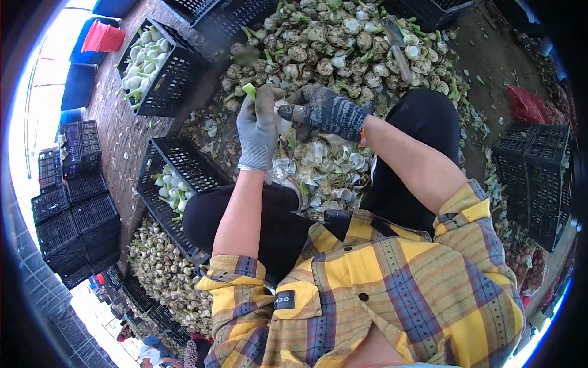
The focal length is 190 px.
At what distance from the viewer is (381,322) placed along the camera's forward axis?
0.131 m

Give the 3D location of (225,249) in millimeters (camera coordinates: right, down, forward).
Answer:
(-112, 107, 273)

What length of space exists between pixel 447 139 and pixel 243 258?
0.359 metres

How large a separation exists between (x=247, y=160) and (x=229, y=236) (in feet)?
0.399

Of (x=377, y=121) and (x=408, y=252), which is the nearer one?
(x=408, y=252)

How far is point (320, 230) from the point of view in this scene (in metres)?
0.399

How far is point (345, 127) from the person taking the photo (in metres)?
0.237

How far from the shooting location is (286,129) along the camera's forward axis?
0.293 meters

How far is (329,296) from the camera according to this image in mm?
208

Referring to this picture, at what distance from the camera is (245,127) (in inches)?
10.15

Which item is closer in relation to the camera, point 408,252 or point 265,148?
point 408,252

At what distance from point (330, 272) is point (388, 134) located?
0.674 ft

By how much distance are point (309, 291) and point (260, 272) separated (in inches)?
4.30

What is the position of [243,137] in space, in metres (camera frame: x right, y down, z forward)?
(-0.076, -0.065, 0.264)

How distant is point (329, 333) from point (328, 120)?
262 millimetres

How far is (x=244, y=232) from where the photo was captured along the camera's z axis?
0.279m

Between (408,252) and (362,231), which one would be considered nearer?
(408,252)

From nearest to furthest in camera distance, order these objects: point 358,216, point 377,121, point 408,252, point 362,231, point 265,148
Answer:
point 408,252, point 377,121, point 265,148, point 362,231, point 358,216

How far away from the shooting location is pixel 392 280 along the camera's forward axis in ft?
0.610

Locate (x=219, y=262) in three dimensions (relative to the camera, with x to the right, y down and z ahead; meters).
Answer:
(-0.117, 0.124, 0.256)

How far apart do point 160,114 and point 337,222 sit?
0.850 metres

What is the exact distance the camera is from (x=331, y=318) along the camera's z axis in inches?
7.03

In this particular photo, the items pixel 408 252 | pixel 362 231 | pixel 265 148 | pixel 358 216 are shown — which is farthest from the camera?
pixel 358 216
